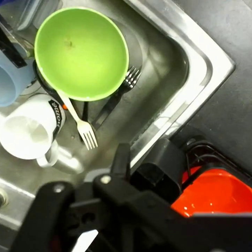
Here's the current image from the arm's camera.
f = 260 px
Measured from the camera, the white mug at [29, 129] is forty-four centimetres away.
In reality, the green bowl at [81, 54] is fourteen centimetres wide.
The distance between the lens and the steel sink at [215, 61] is thirty-six centimetres.
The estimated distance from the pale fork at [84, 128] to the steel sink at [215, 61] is thirty-one centimetres.
